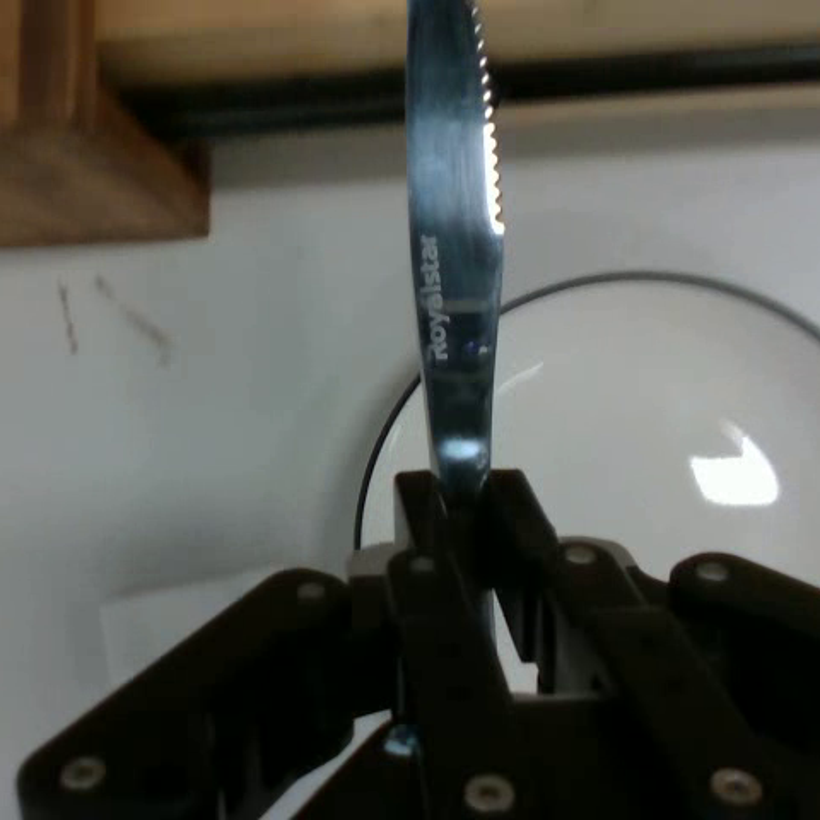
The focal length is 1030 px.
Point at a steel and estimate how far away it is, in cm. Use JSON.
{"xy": [455, 209], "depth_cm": 17.7}
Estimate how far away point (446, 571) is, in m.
0.147
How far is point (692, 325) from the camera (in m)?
0.355
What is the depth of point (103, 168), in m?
0.302
